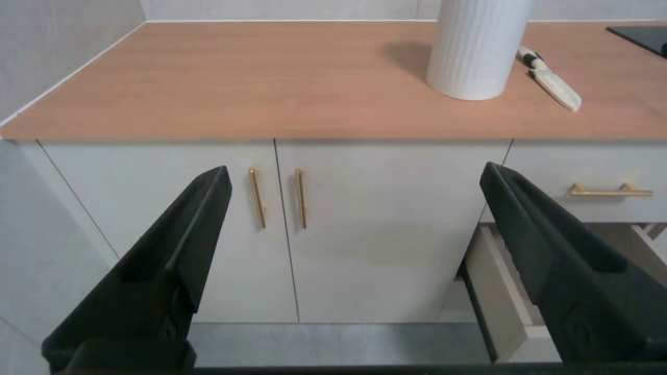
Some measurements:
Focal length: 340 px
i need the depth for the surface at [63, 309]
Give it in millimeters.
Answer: 671 mm.
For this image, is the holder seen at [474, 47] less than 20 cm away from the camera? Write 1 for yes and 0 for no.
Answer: 0
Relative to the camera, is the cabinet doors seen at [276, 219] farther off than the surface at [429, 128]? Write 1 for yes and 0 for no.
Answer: 1
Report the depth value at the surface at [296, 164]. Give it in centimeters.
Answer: 58.3 cm.
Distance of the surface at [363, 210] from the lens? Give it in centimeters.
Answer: 67.7 cm.
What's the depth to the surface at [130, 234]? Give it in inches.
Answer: 28.0 in.
